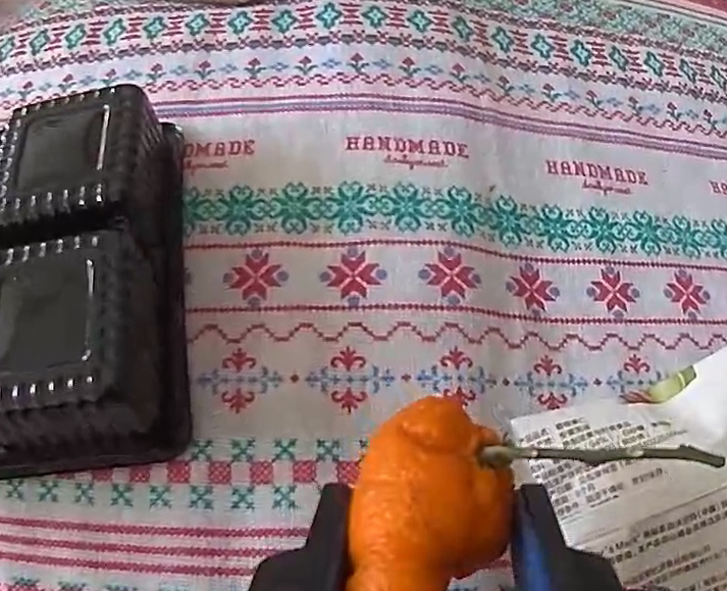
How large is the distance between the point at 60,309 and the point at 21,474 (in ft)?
0.17

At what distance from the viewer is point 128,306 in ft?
0.47

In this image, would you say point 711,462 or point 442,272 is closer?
point 711,462

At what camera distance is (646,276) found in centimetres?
19.4

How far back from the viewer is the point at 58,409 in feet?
0.43

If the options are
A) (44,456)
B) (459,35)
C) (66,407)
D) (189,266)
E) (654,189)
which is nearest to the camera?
(66,407)

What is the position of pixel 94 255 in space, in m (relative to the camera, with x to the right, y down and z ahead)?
(-0.067, -0.011, 0.145)

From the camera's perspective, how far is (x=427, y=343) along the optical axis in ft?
0.57

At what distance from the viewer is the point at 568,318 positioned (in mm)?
187

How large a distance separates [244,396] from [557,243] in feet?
0.36

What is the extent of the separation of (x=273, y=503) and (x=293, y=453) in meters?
0.01

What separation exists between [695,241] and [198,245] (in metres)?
0.17

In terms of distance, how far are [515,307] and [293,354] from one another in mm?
68

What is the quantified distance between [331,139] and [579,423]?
0.12m

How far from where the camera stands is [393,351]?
0.561 feet

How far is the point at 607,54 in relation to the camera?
0.799 ft

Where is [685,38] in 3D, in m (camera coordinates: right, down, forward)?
(0.151, -0.128, 0.257)

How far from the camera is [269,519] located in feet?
0.49

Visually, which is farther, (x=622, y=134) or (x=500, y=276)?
(x=622, y=134)

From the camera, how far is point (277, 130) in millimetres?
207

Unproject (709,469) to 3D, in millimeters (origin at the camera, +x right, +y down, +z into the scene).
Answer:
(92, 45, 144)

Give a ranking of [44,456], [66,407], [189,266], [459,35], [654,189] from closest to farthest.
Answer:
[66,407]
[44,456]
[189,266]
[654,189]
[459,35]

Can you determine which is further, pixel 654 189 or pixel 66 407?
pixel 654 189
